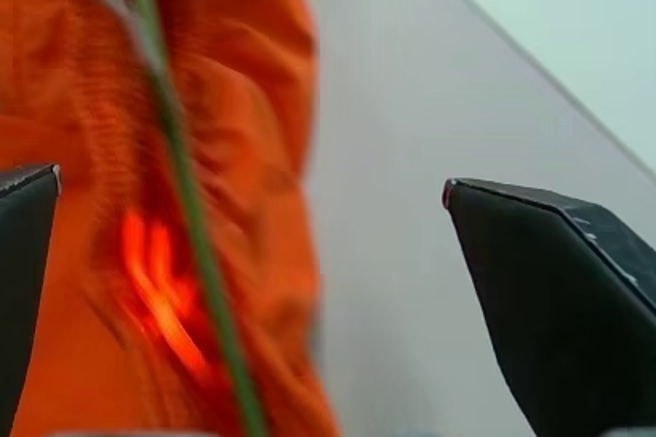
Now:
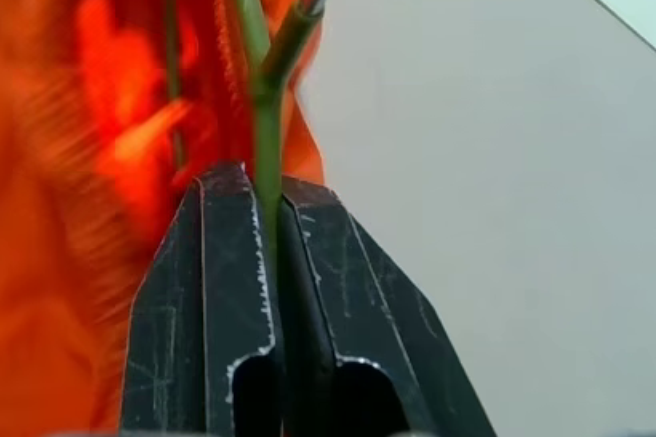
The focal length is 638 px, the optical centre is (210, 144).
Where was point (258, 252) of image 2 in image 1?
on the gripper
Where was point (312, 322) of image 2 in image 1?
on the gripper
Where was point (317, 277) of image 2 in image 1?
on the gripper
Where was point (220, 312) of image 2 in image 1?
on the gripper
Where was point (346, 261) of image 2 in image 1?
on the gripper
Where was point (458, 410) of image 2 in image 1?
on the gripper
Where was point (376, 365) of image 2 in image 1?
on the gripper
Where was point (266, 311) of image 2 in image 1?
on the gripper
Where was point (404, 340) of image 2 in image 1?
on the gripper
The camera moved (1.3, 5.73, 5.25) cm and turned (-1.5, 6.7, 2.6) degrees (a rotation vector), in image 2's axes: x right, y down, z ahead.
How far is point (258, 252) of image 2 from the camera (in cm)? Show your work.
Same point in image 1: it moves with the camera, so can't triangulate
Estimated depth ≈ 7.0 cm
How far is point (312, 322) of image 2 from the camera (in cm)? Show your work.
Same point in image 1: it moves with the camera, so can't triangulate
Estimated depth ≈ 6.3 cm
